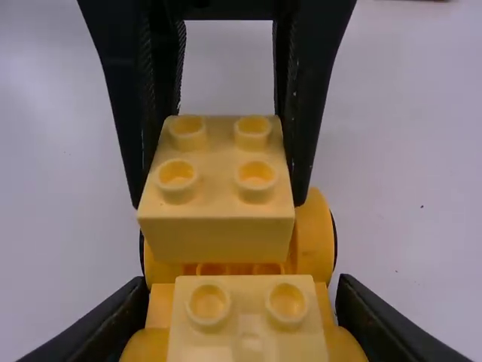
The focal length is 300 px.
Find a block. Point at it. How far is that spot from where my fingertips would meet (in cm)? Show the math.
Where the fingertips would meet: pixel (244, 292), depth: about 9.5 cm
Block: pixel (216, 204), depth: about 6.8 cm
Ahead = object depth - fingertip depth = 6.8 - 9.5 = -2.7 cm
Right of the fingertips: about -0.6 cm
Down from the fingertips: about -3.0 cm
Distance = sqrt(ahead^2 + right^2 + down^2) = sqrt((-2.7)^2 + (-0.6)^2 + (-3.0)^2) = 4.1 cm
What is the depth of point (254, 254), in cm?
7.6
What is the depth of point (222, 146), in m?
0.08
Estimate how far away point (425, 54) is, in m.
0.26
